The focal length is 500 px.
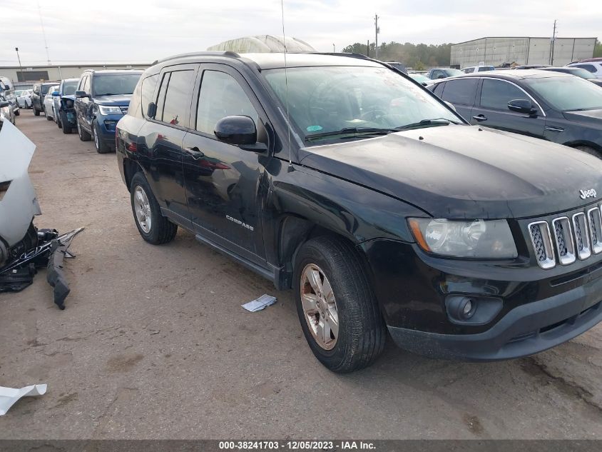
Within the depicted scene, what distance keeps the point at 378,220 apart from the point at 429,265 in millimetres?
339

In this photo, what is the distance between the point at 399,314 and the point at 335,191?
0.73 meters

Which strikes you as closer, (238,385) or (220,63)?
(238,385)

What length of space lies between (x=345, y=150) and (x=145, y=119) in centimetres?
272

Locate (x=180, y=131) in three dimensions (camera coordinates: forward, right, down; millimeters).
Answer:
(4183, -1010, -797)

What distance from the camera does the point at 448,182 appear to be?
2.48 meters

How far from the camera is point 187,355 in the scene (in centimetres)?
328

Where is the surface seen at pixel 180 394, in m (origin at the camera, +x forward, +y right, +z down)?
(2.88, -0.69, 0.97)

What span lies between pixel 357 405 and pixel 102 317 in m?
2.20

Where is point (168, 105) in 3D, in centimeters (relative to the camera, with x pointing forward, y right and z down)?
(451, -120, -109)

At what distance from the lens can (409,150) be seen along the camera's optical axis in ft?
9.66

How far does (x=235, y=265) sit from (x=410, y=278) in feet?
8.77

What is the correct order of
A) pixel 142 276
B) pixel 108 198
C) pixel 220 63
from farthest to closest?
1. pixel 108 198
2. pixel 142 276
3. pixel 220 63

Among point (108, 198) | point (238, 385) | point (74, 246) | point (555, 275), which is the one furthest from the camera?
point (108, 198)

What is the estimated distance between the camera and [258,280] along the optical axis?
14.5ft

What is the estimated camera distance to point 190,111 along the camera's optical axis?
13.4 ft

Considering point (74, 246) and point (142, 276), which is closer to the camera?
point (142, 276)

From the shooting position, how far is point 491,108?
7701 mm

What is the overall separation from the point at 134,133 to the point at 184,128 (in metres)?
1.14

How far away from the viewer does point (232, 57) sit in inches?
148

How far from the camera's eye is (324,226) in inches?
109

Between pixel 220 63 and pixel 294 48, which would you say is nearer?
pixel 220 63

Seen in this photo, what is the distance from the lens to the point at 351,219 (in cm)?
258
